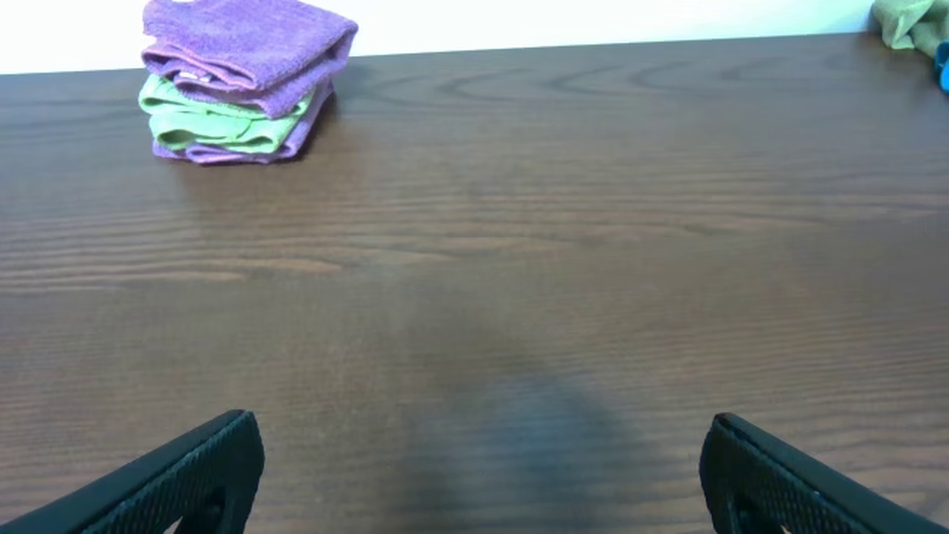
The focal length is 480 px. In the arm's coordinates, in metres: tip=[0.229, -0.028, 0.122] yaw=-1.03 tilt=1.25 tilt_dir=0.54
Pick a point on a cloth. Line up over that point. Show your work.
Cloth: pixel (242, 51)
Spot straight below the gripper: below the picture
Offset right in the picture ≈ -0.184 m
Offset up in the picture ≈ 0.335 m
Picture right, in the arm's axes = (cos(yaw), sin(yaw)) = (cos(-1.03), sin(-1.03)) = (0.515, -0.857)
Picture up, in the arm's axes = (-sin(yaw), cos(yaw)) = (0.857, 0.515)
Move = offset right × picture right + offset up × picture up = -0.184 × (0.515, -0.857) + 0.335 × (0.857, 0.515) = (0.192, 0.330) m
Target = tip + move = (0.229, -0.028) + (0.192, 0.330) = (0.421, 0.302) m
Distance to move = √(0.192² + 0.330²) = 0.382 m
Lined up before moving (within 0.02 m)? 0.382 ≥ 0.02, so no
